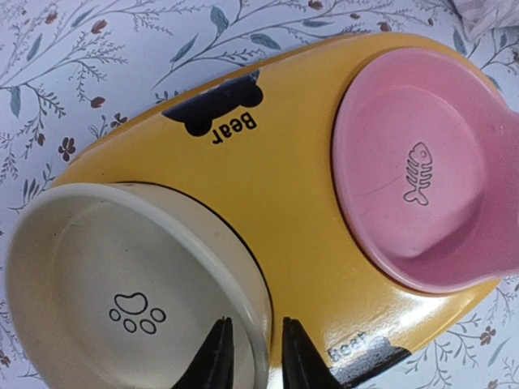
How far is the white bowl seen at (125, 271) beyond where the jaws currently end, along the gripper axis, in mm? 15 mm.
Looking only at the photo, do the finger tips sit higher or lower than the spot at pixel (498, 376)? Higher.
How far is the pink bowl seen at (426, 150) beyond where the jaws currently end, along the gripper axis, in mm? 75 mm.
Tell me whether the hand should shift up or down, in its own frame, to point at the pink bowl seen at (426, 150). Up.
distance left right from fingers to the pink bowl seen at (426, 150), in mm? Right by 98 mm.
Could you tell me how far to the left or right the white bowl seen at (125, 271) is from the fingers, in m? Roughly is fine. Left by 0.05 m.
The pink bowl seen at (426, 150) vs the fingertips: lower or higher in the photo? Higher.
